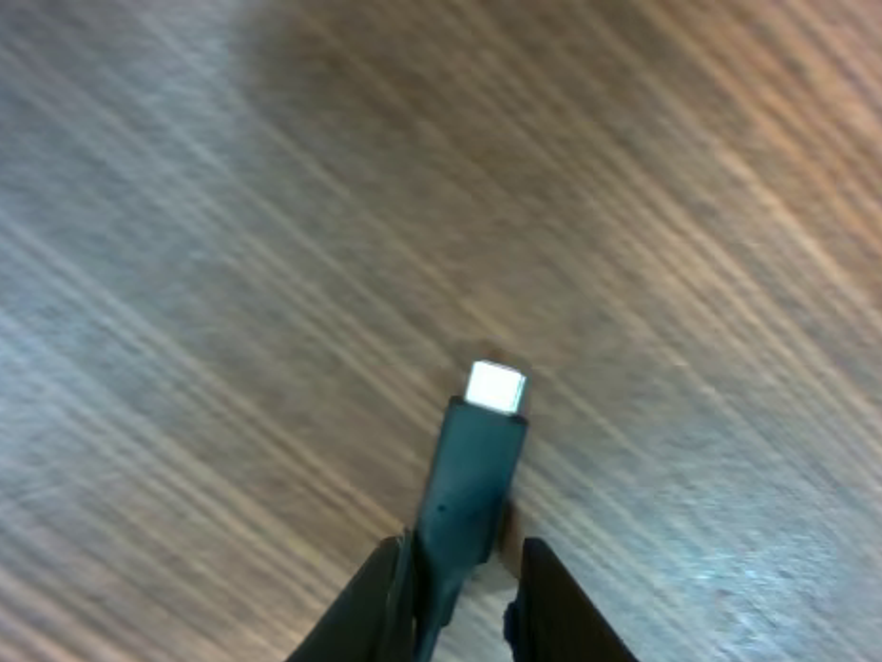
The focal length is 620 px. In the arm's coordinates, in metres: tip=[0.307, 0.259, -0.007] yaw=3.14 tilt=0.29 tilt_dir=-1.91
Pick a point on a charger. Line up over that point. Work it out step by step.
Charger: at (476, 474)
Going straight down, the gripper lands at: (462, 559)
Error right in the image ≈ 0.002 m
Error up in the image ≈ 0.014 m
Image right, in the arm's axes = (cos(yaw), sin(yaw)) = (cos(3.14), sin(3.14)) = (-1.000, 0.002)
Image up, in the arm's axes = (-sin(yaw), cos(yaw)) = (-0.002, -1.000)
Move = error right × image right + error up × image up = 0.002 × (-1.000, 0.002) + 0.014 × (-0.002, -1.000) = (-0.002, -0.014) m
Goal = tip + move = (0.307, 0.259) + (-0.002, -0.014) = (0.305, 0.245) m
Distance to move = √((-0.002)² + (-0.014)²) = 0.014 m
Lined up before the move (within 0.02 m)? 0.014 < 0.02, so yes
